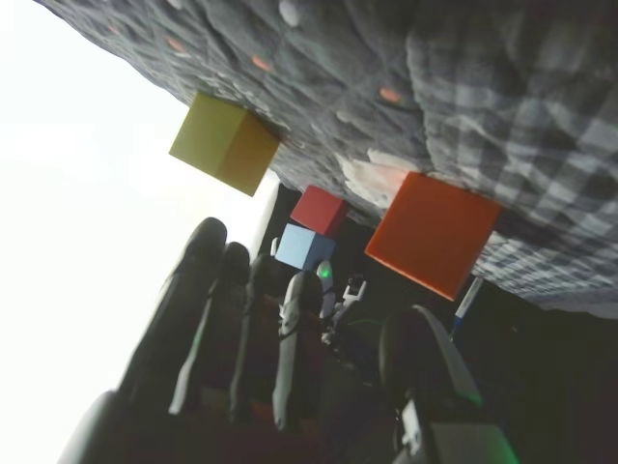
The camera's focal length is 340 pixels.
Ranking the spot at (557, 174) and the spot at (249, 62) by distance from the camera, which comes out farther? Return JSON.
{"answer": "spot at (249, 62)"}
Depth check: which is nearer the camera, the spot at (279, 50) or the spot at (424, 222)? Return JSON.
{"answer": "spot at (279, 50)"}
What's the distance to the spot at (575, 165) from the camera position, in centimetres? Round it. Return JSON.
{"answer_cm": 9}
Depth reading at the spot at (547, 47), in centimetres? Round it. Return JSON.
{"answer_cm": 6}
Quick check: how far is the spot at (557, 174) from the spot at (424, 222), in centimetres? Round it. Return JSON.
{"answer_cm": 7}
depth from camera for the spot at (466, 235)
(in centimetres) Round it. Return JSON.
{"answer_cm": 15}
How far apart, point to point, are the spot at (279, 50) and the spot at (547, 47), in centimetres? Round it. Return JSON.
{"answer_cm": 7}
